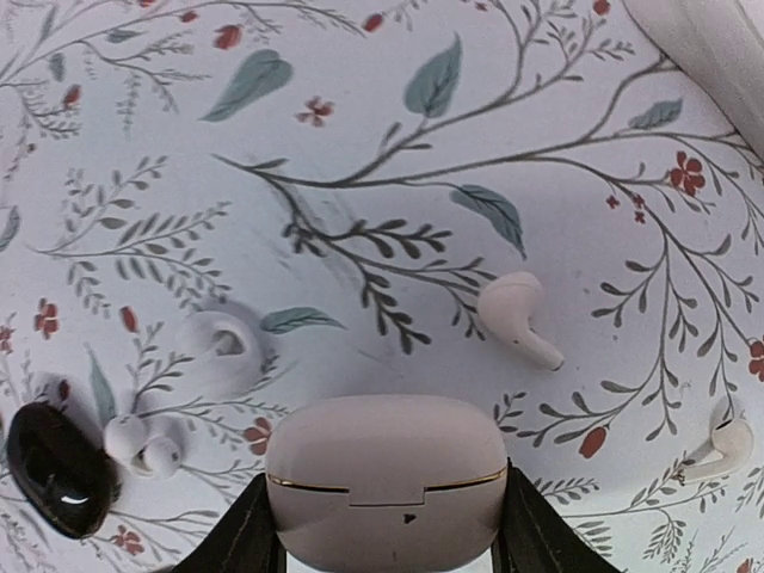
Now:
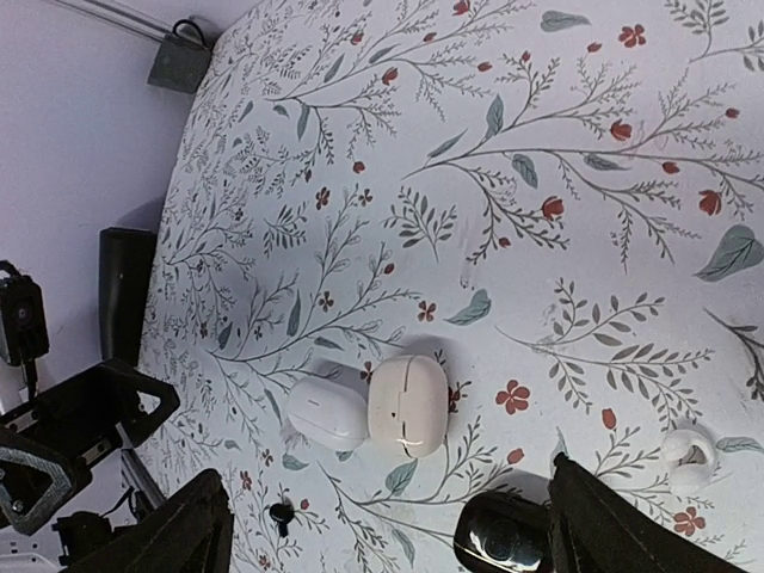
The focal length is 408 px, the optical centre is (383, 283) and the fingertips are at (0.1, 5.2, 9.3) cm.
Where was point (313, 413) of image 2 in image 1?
out of view
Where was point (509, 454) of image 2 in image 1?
[58, 388]
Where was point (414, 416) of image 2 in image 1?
out of view
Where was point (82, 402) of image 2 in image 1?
out of view
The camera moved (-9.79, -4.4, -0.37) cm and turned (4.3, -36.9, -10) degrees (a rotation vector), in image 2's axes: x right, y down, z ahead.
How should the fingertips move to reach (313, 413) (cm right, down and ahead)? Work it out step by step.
In image 1: out of view, so can't triangulate
Estimated depth ≈ 23.6 cm
Right of the camera ≈ -4.3 cm
Down from the camera ≈ 7.8 cm
From the fingertips = (right, down, depth) − fingertips = (-4.3, 7.8, 23.6) − (0.1, 5.2, 9.3) = (-4.4, 2.6, 14.3) cm
Is that point where the fingertips would close? no
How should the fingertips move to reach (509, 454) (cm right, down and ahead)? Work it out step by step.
In image 1: (58, 388)
Lens distortion: too large to triangulate
Estimated depth ≈ 18.0 cm
Right of the camera ≈ 6.1 cm
Down from the camera ≈ 8.3 cm
From the fingertips = (right, down, depth) − fingertips = (6.1, 8.3, 18.0) − (0.1, 5.2, 9.3) = (6.0, 3.1, 8.7) cm
Is that point where the fingertips would close? no
